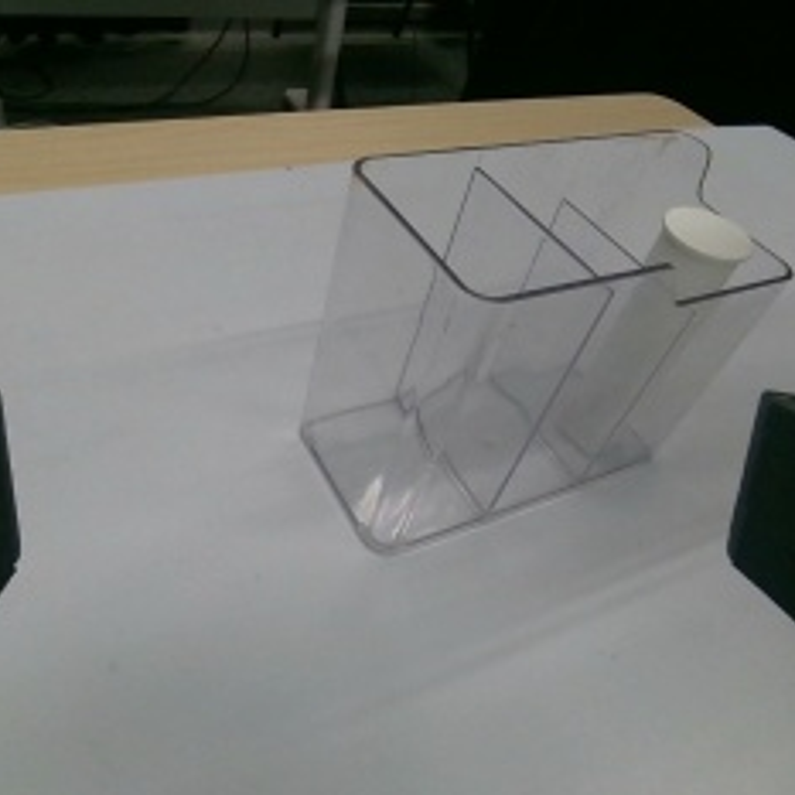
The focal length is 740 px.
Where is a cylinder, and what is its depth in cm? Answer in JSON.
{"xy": [697, 257], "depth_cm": 21.3}
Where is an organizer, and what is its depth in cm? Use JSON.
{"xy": [523, 380], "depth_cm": 19.0}
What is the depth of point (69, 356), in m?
0.270
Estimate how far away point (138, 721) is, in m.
0.186
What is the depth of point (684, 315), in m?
0.205
